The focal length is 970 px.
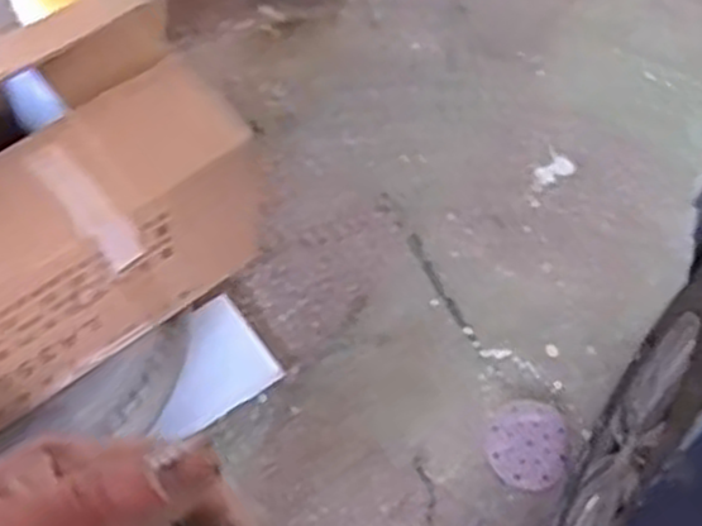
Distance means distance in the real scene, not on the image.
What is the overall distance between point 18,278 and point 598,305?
100.6 centimetres

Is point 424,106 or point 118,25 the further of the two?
point 424,106

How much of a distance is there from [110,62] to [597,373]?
3.083 ft

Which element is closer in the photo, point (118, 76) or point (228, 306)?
point (118, 76)

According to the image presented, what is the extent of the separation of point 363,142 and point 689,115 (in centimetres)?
65.2

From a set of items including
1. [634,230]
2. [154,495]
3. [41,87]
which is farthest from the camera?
[634,230]

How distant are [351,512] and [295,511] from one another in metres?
0.086

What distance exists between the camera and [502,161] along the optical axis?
1840 mm

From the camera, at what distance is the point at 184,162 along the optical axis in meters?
1.184

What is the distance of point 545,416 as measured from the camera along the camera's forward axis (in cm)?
160.5

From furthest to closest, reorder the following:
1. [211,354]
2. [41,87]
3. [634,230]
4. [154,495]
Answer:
[634,230] → [211,354] → [41,87] → [154,495]

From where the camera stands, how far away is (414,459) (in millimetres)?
1566

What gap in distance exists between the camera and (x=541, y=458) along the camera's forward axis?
157.0 centimetres

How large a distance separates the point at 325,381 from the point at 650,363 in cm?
52.7

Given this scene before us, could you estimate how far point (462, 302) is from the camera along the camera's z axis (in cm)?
170.0

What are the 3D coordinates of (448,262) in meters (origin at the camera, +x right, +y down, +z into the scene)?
(0.174, -0.001, 1.737)

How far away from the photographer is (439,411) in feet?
5.271

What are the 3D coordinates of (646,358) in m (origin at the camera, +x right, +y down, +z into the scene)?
(0.432, 0.139, 1.426)

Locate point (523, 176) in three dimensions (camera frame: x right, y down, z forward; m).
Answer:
(0.325, -0.164, 1.831)

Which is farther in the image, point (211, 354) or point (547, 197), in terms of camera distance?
point (547, 197)

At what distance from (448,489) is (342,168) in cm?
62.5

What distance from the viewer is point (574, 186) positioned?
183.0cm

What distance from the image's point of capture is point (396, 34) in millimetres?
1940
